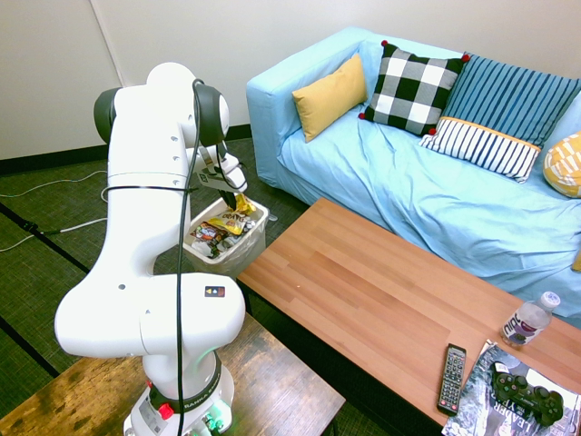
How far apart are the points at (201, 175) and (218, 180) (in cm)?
8.3
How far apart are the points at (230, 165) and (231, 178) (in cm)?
3.9
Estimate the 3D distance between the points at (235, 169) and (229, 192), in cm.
11.2
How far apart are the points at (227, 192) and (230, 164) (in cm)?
12.8
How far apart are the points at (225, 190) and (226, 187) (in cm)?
3.2
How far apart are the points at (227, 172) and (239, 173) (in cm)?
4.2
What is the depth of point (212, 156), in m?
0.982
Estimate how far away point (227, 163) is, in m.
1.082
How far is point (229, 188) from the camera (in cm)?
114.1
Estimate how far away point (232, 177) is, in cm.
108.5
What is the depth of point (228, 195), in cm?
119.0
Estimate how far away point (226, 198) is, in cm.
120.9
